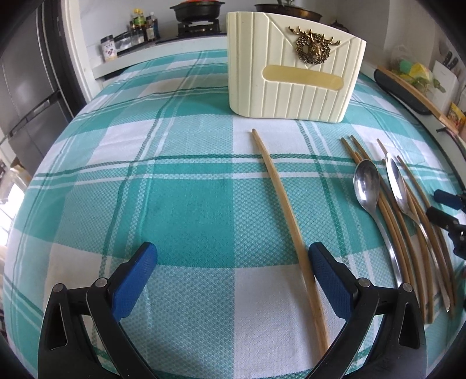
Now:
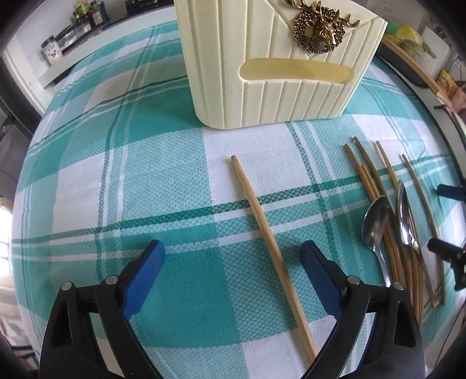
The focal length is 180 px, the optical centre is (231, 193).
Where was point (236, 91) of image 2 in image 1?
[259, 86]
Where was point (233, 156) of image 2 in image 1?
[253, 129]
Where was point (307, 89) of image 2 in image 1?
[309, 91]
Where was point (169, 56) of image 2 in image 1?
[213, 73]
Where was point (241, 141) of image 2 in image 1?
[260, 124]
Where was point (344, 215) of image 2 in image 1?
[338, 179]
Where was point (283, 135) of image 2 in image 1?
[292, 126]
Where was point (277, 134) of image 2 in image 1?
[287, 124]
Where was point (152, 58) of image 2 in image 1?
[199, 72]
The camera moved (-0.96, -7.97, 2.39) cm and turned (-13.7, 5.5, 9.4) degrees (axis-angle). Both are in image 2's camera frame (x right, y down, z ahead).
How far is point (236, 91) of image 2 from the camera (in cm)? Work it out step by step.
In image 1: (259, 86)
Lens distortion: too large to triangulate
Depth by eye: about 11.0 cm
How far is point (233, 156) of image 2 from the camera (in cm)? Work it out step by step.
In image 1: (253, 129)
Lens distortion: small
Corrected for the turn = (253, 129) rotated by (13.7, -5.5, -9.4) degrees = (221, 74)
Shift in y = 74 - 156 = -82 px
Pixels from centre = 74 - 193 = -119 px
Depth = (focal length * move down - pixels from centre * move ahead) / shift = (180 * (-7.97) - (-119) * 2.39) / (-82) = (-1434.6 - (-284.41)) / (-82) = -1150.19 / (-82) = 14.0 cm
